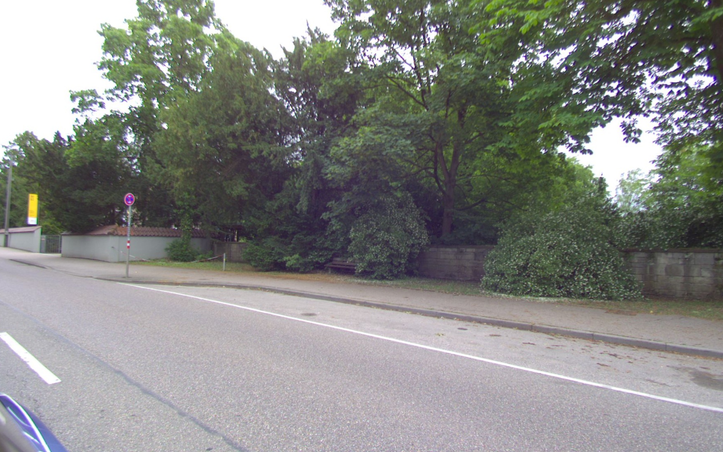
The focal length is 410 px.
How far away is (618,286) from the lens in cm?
1048

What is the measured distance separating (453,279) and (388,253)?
298 cm

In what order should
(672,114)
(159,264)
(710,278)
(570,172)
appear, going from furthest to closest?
1. (159,264)
2. (570,172)
3. (672,114)
4. (710,278)

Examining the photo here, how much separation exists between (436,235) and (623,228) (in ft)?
30.1

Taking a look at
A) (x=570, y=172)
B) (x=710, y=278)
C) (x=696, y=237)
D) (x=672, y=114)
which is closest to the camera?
(x=710, y=278)

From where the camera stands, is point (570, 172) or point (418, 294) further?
point (570, 172)

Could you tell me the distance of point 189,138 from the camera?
15213 mm

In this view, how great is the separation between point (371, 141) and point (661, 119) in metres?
10.5

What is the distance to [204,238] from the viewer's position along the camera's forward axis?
26918 mm

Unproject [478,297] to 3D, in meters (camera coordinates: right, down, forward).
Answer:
(3.15, 1.87, 11.08)

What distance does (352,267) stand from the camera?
57.3 ft

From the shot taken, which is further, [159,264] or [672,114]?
[159,264]

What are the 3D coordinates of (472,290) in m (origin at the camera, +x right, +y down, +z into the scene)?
(3.34, 1.88, 12.35)

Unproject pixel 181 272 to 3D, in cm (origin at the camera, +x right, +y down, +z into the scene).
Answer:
(-789, 196, 1796)

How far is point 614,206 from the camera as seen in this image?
13.1 metres

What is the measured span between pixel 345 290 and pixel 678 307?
27.2ft

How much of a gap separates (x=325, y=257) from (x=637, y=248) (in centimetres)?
1105

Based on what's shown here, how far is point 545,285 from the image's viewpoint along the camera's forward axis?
35.8 feet

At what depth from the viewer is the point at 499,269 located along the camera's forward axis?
1165cm

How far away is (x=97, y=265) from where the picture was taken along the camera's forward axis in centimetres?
2067

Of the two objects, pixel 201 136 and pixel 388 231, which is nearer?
pixel 388 231

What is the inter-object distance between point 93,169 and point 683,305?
26.9 m

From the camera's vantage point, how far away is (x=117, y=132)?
20.8 m
